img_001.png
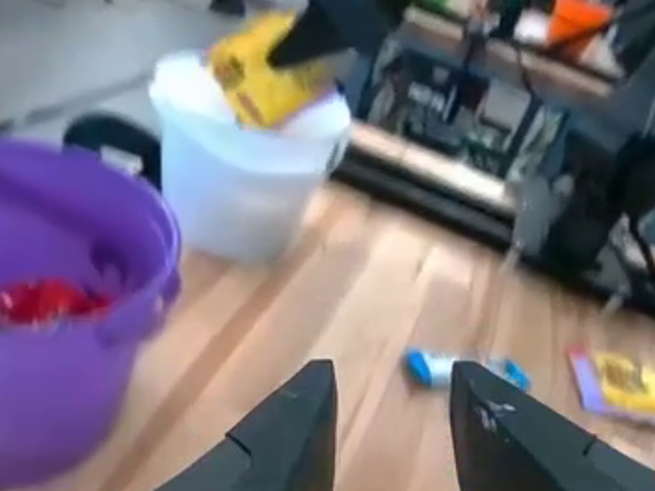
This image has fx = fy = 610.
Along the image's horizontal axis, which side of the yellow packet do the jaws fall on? right
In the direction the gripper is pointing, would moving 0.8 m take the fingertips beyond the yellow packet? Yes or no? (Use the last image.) Yes
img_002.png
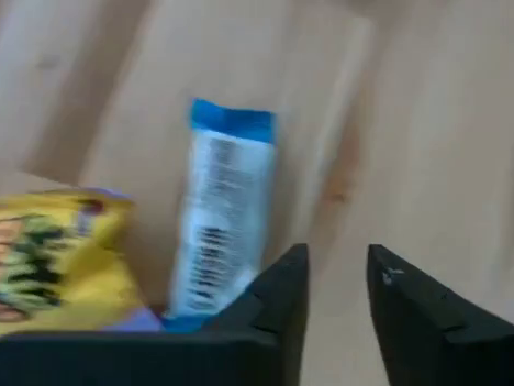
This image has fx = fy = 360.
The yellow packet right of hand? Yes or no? No
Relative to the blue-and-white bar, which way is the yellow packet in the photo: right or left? left
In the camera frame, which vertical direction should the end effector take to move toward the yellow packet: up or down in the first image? up
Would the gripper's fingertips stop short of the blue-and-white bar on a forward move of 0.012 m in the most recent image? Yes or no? Yes
